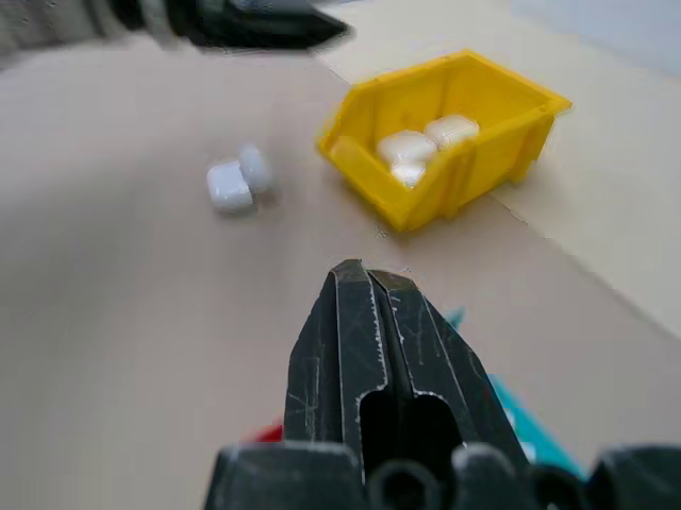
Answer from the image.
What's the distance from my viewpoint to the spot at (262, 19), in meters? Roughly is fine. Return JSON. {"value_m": 0.24}
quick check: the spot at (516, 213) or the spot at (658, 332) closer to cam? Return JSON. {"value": "spot at (658, 332)"}
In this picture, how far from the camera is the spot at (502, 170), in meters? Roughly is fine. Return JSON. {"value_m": 0.35}
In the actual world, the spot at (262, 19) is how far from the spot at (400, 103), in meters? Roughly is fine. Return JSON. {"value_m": 0.15}
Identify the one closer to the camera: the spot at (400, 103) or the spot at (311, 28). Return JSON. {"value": "spot at (311, 28)"}
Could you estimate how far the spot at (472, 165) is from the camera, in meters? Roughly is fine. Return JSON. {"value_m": 0.30}
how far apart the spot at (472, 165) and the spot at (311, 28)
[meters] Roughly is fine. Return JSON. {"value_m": 0.14}
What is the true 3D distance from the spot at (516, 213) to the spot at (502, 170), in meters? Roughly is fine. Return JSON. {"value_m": 0.04}
